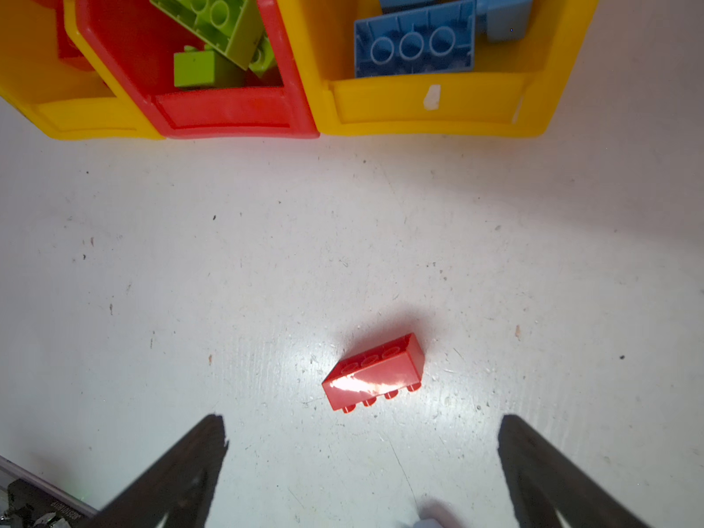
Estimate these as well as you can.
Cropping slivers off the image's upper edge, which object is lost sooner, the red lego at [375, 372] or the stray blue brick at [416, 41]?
The stray blue brick
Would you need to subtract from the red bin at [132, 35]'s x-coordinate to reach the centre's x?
No
